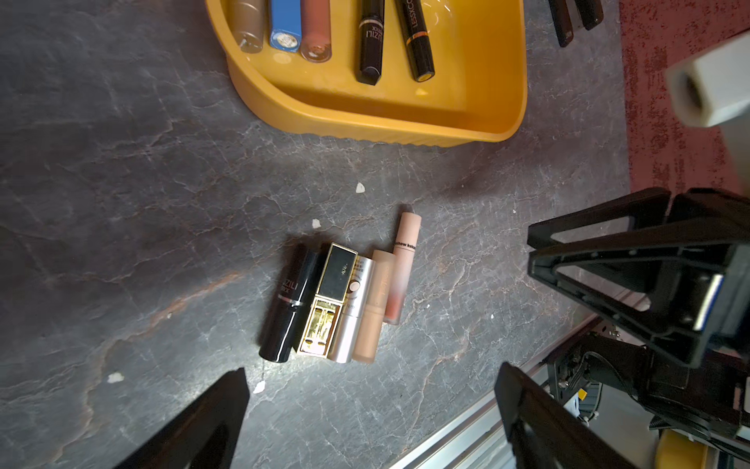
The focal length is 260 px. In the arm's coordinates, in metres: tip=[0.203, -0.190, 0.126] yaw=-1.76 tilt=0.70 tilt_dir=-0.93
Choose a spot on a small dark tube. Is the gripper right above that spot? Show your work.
Small dark tube: at (300, 280)
Going straight down, the gripper lands at: (300, 314)
Gap right in the picture ≈ 0.001 m
Gap up in the picture ≈ 0.022 m
Picture right, in the arm's axes = (cos(yaw), sin(yaw)) = (cos(-1.76), sin(-1.76)) = (-0.188, -0.982)
Picture up, in the arm's axes = (-sin(yaw), cos(yaw)) = (0.982, -0.188)
Move = gap right · picture right + gap up · picture up = 0.001 · (-0.188, -0.982) + 0.022 · (0.982, -0.188) = (0.021, -0.005) m
New position = tip + move = (0.203, -0.190) + (0.021, -0.005) = (0.224, -0.195) m
Length of the move = √(0.021² + (-0.005)²) = 0.022 m
Lined up (within 0.02 m)? 0.022 ≥ 0.02, so no
